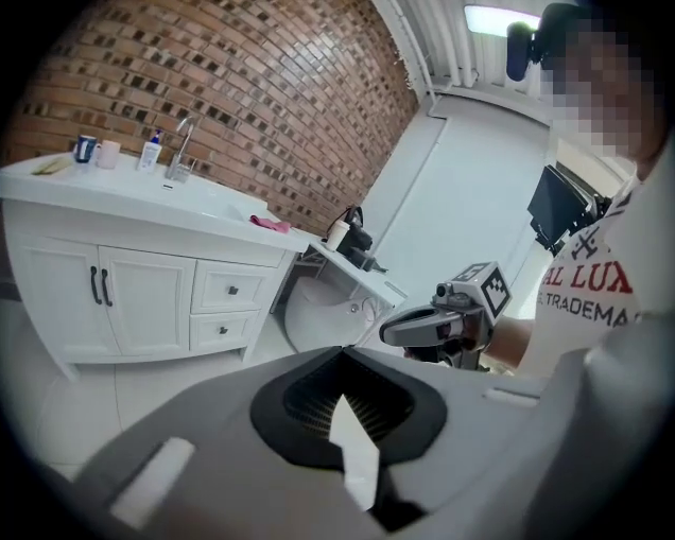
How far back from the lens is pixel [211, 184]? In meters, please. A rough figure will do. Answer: Approximately 0.64 meters.
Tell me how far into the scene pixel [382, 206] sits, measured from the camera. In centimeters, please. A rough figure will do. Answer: 143 centimeters, roughly.
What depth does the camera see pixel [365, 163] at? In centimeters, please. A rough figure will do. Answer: Looks like 129 centimeters.
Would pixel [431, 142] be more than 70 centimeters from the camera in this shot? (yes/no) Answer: Yes.
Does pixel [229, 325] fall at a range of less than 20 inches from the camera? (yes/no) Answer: No.
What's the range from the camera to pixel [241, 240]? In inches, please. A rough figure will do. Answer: Approximately 19 inches.
